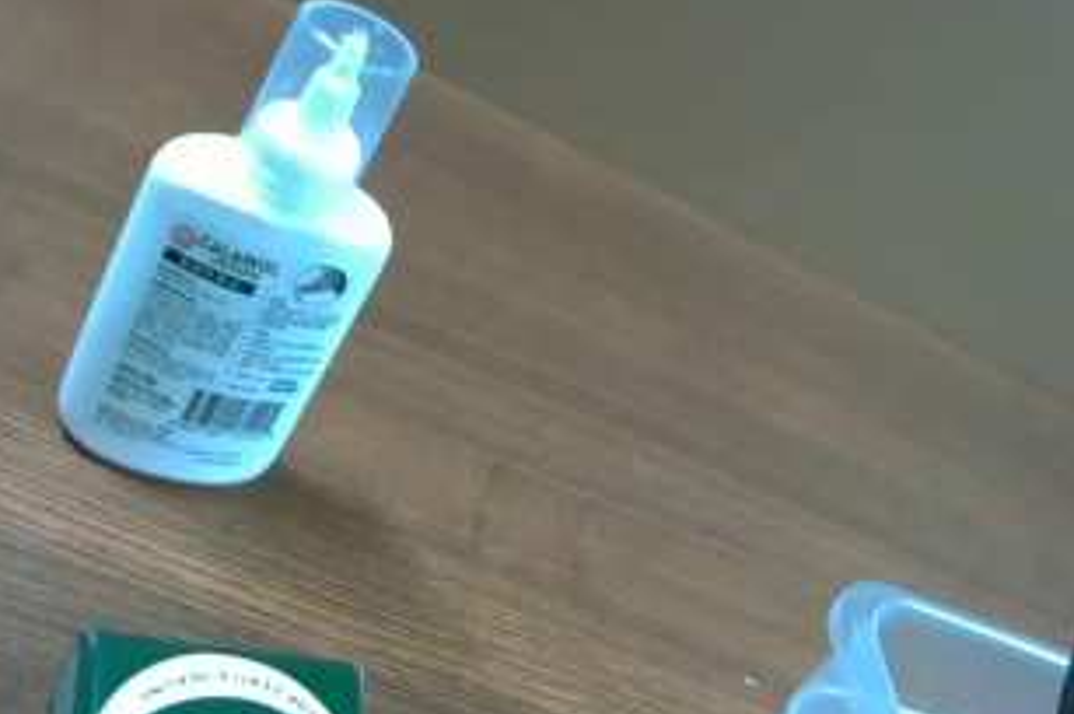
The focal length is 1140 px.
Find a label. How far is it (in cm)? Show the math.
Pixel: (246, 313)
Edge pixels: (135, 315), (316, 381)
Size in pixels = √((316 - 135)² + (381 - 315)²) = 193 px
Actual size ≈ 5.0 cm
Depth = focal length · actual size / size in pixels = 1140 · 5.0 / 193 = 29.5 cm
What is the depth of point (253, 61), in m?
0.526
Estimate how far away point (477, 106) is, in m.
0.608
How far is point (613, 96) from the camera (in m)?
0.620
